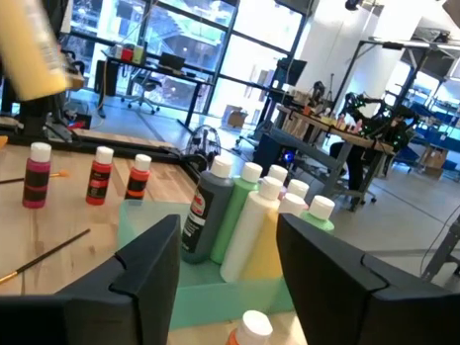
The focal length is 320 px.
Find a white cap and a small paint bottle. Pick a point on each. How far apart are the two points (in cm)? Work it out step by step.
White cap: pixel (254, 330), depth ≈ 26.0 cm
Small paint bottle: pixel (40, 164), depth ≈ 47.1 cm
Offset across the image ≈ 31.7 cm
Depth offset = 47.1 - 26.0 = 21.1 cm
Total distance = √(offset across the image² + depth offset²) = √(31.7² + 21.1²) = 38.1 cm
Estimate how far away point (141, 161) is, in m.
0.552
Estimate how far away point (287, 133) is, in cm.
358.1
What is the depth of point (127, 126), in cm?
388.8
